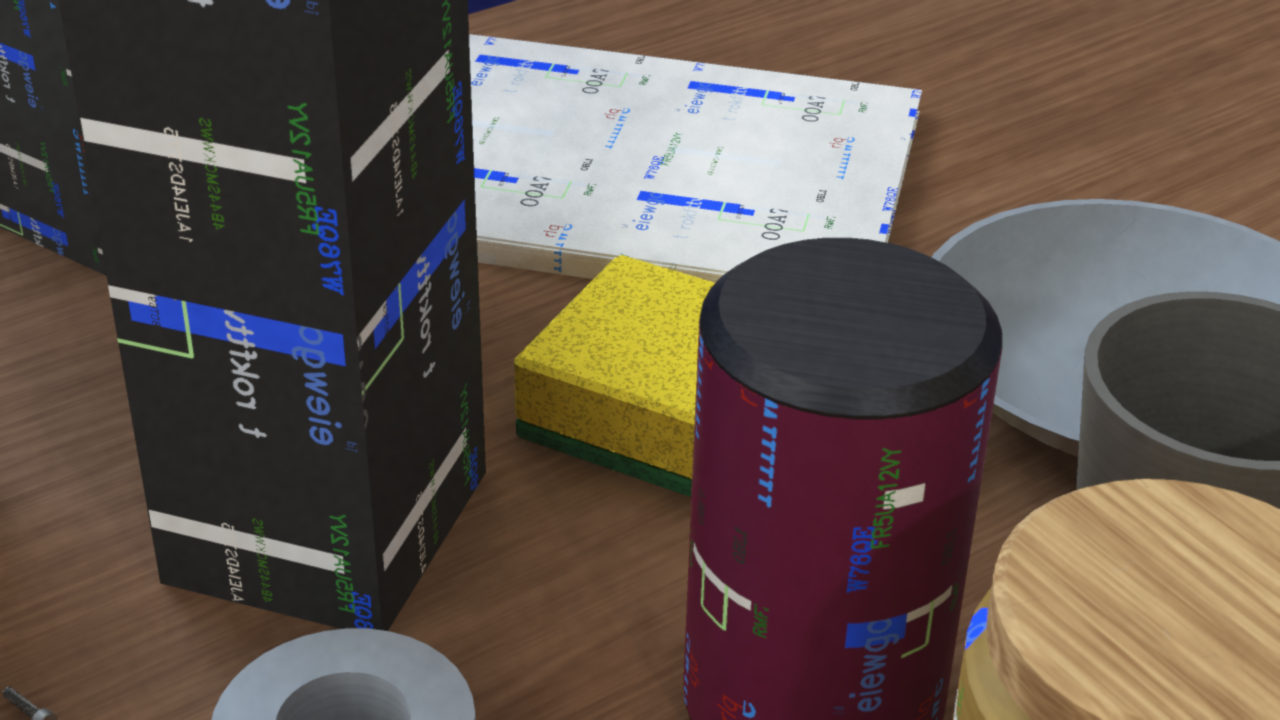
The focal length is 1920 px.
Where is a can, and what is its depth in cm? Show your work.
Position in the image: (834, 482)
Edges: (692, 475), (980, 487)
Apparent size = sqrt((980 - 692)^2 + (487 - 475)^2) = 288 px
Real size ≈ 6.4 cm
Depth = focal length * real size / apparent size = 1920 * 6.4 / 288 = 42.7 cm
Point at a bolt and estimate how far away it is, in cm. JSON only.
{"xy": [28, 706], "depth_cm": 47.8}
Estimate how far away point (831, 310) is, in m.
0.416
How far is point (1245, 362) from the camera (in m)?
0.470
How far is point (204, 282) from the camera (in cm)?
45.2
